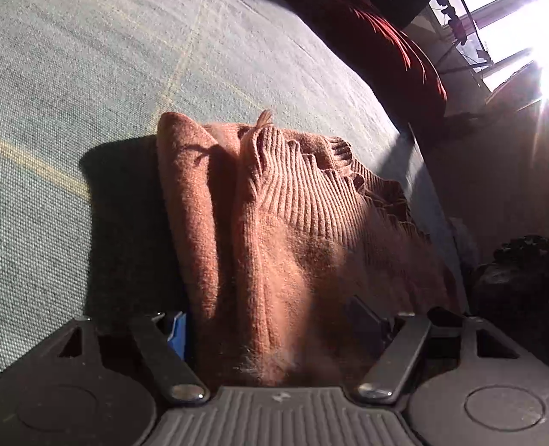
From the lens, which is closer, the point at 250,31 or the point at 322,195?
the point at 322,195

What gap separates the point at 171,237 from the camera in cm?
14.5

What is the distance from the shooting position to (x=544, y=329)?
0.953m

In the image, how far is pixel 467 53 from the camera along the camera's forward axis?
1964mm

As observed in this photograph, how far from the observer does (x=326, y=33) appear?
68.4 centimetres

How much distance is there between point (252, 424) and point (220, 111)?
0.695 ft

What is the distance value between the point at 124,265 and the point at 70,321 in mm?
38

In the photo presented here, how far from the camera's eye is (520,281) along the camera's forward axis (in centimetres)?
99.5

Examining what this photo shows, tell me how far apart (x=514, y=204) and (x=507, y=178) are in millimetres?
174

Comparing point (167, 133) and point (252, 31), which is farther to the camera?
point (252, 31)

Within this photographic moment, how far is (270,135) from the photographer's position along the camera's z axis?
0.230 metres

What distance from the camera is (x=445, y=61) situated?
2093 millimetres

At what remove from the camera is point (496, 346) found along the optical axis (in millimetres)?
68

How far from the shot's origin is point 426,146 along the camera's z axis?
6.577ft

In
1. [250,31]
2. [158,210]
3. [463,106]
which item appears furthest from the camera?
[463,106]

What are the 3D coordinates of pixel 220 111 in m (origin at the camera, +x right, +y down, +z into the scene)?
(-0.040, -0.081, 0.222)

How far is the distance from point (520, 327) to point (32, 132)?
5.156ft

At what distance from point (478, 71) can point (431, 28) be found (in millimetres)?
630

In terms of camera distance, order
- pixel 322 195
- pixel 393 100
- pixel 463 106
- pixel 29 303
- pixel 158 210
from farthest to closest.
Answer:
pixel 463 106 → pixel 393 100 → pixel 322 195 → pixel 158 210 → pixel 29 303

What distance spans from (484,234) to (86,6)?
6.256ft

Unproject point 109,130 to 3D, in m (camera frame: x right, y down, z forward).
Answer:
(-0.083, -0.046, 0.140)

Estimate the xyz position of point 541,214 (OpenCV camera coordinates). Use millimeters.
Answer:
(1468, -50, 1315)

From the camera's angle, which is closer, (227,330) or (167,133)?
(227,330)
